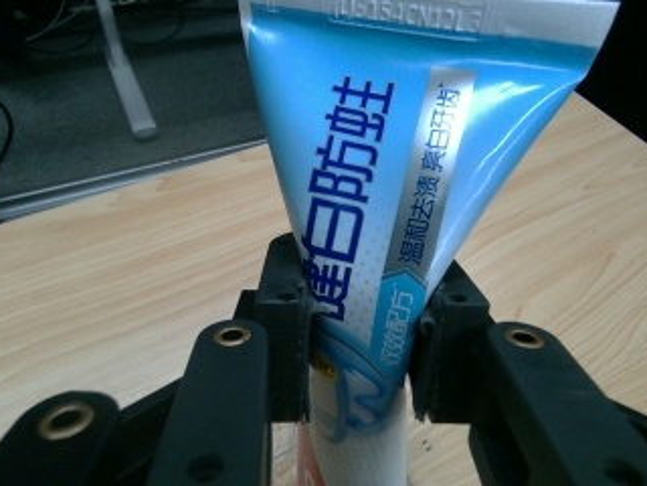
Operator: What's the distance from my viewpoint to the surface at (x=555, y=333)? A rough figure will do. Use a full sentence.
Robot: The image puts the surface at (x=555, y=333) at a depth of 32 centimetres.
Operator: Is the surface at (x=253, y=387) nearer to the camera than the surface at (x=405, y=264), or the other way round? Use a full sentence.
Robot: When the surface at (x=405, y=264) and the surface at (x=253, y=387) are compared by distance to the camera, the closer is the surface at (x=253, y=387).
Operator: Can you tell how far the surface at (x=447, y=167) is from the camera? A rough figure will do. Use a full sentence.
Robot: The distance from the camera to the surface at (x=447, y=167) is 8 centimetres.
Operator: Tell me: the surface at (x=478, y=79) or the surface at (x=237, y=51), which is nearer the camera? Use a full sentence.
Robot: Measured from the camera, the closer of the surface at (x=478, y=79) and the surface at (x=237, y=51) is the surface at (x=478, y=79).
Operator: I'd like the distance from the camera to the surface at (x=197, y=100). A rough figure will do. Use a full sentence.
Robot: The estimated depth of the surface at (x=197, y=100) from the camera is 141 centimetres.
